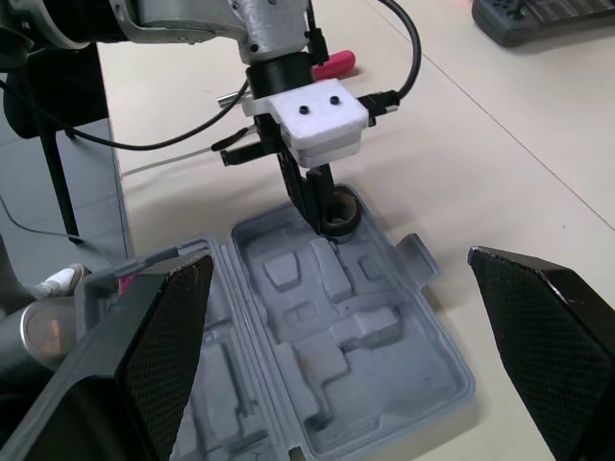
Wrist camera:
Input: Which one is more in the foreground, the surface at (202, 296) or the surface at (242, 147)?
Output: The surface at (202, 296)
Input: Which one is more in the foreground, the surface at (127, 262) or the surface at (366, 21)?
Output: The surface at (127, 262)
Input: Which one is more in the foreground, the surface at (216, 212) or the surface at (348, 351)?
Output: The surface at (348, 351)
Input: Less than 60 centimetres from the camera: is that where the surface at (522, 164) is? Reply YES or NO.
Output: YES
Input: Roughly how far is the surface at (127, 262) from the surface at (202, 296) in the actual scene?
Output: Roughly 25 centimetres
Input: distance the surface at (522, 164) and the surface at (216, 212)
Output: Roughly 30 centimetres
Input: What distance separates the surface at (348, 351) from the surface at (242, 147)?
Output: Roughly 17 centimetres
